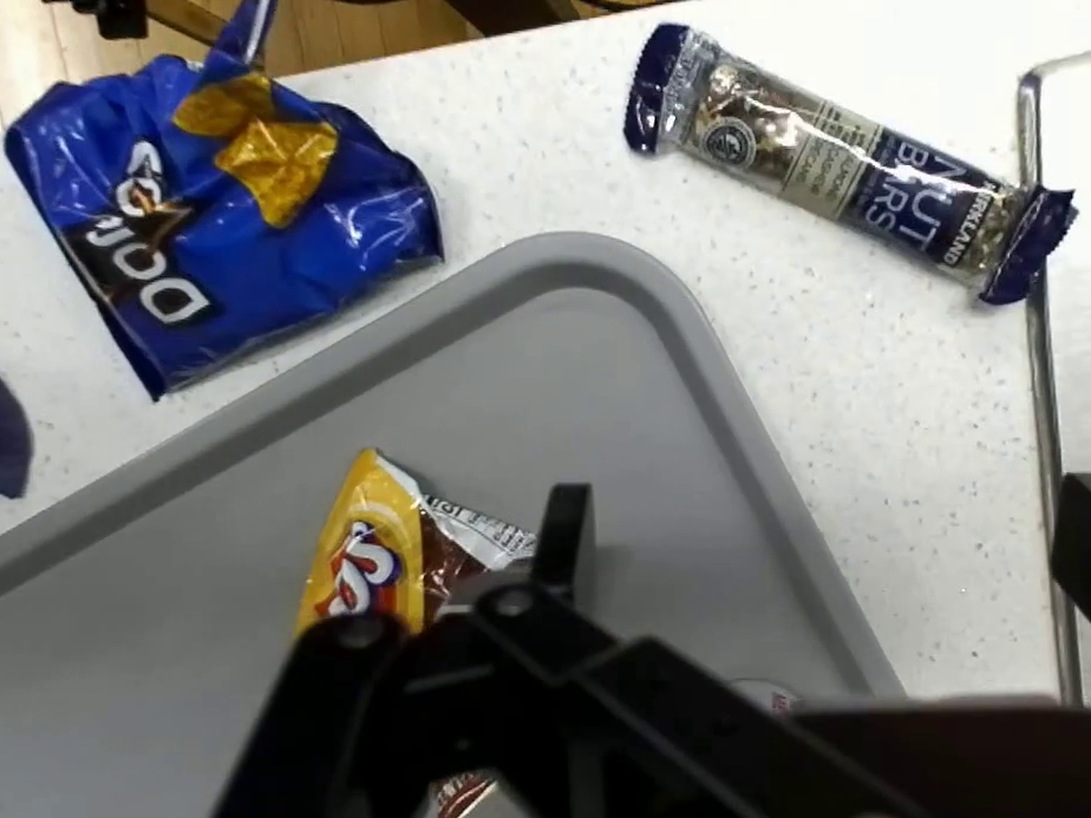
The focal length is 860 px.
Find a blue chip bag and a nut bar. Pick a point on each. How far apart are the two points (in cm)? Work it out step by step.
Blue chip bag: pixel (229, 214), depth ≈ 29.1 cm
Nut bar: pixel (833, 159), depth ≈ 29.7 cm
Difference in the image plane ≈ 20.6 cm
Depth difference = 29.7 - 29.1 = 0.6 cm
Total distance = sqrt(difference in the image plane^2 + depth difference^2) = sqrt(20.6^2 + 0.6^2) = 20.6 cm
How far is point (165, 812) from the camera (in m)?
0.386
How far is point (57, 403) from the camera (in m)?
0.363
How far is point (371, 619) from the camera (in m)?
0.109
